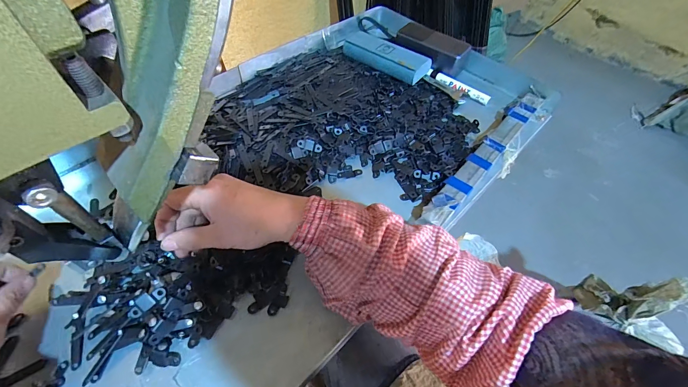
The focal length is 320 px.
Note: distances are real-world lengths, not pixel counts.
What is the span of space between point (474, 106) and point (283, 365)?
0.472 metres

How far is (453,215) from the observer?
15.19 inches

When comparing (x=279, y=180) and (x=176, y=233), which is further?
(x=279, y=180)

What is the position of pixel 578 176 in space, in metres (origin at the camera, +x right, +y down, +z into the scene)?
(1.123, -0.081, 1.510)

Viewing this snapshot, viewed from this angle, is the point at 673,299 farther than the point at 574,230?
No

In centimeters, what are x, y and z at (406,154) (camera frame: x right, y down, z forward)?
(8.9, -5.6, 44.7)

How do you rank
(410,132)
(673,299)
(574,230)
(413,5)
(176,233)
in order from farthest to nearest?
1. (574,230)
2. (413,5)
3. (673,299)
4. (410,132)
5. (176,233)

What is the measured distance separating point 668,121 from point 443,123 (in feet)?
6.362

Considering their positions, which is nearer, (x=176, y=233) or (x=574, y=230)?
(x=176, y=233)

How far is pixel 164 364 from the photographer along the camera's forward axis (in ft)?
0.950

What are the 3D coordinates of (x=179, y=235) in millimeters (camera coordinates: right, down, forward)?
(-151, 39, 288)

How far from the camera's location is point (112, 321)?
0.993ft

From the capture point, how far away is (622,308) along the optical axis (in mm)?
745

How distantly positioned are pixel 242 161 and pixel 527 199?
171.7 centimetres

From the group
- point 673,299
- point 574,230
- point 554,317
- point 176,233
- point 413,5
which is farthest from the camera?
point 574,230

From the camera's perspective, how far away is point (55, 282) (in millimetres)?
332

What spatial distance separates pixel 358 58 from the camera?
578mm

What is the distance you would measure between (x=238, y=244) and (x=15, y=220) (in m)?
0.142

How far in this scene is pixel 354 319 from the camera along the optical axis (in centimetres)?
31.0

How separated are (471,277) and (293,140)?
0.923ft

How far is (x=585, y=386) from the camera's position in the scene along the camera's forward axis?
0.686 ft

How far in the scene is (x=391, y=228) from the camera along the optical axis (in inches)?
11.70

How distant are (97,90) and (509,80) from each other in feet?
1.942
